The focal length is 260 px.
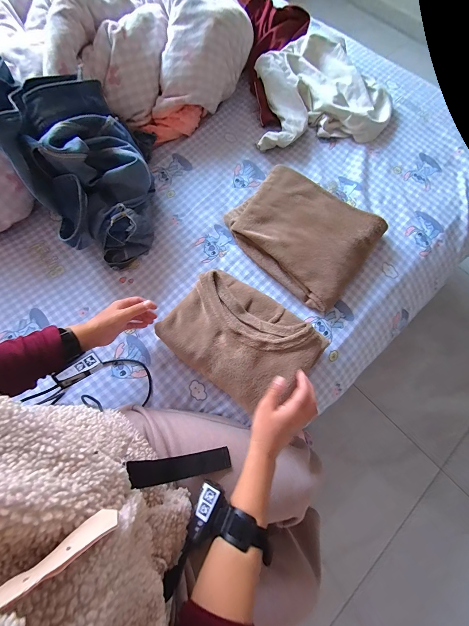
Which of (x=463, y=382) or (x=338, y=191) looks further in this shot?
(x=463, y=382)

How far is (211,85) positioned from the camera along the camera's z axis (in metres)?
0.74

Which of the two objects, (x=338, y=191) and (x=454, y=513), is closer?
(x=338, y=191)

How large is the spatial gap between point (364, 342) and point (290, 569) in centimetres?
51.1

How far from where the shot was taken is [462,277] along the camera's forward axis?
145.9cm

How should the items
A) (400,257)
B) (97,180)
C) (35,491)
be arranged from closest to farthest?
(35,491) < (97,180) < (400,257)

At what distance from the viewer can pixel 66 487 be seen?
0.656ft

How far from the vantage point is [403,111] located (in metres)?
0.83

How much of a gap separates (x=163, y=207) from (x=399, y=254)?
2.106 ft

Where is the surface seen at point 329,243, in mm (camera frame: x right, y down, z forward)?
(225, -165, 621)

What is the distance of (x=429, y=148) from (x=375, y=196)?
264mm

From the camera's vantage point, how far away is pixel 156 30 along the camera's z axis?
70.3cm

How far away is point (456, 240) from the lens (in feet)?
2.37

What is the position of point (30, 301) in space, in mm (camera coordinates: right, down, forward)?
(-504, -27, 647)

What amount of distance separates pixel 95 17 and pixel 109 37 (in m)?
0.09

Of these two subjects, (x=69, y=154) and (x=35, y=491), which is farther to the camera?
(x=69, y=154)

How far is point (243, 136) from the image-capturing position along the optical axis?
0.81 meters

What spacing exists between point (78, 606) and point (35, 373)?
34.5cm

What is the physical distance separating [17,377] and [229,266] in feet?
1.54

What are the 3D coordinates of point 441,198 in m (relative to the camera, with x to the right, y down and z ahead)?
(0.587, -0.325, 0.743)

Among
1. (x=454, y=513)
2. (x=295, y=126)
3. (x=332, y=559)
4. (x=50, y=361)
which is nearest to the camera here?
(x=50, y=361)

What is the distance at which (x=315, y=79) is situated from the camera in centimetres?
78.8

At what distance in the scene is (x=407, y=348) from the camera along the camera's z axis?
123.3cm
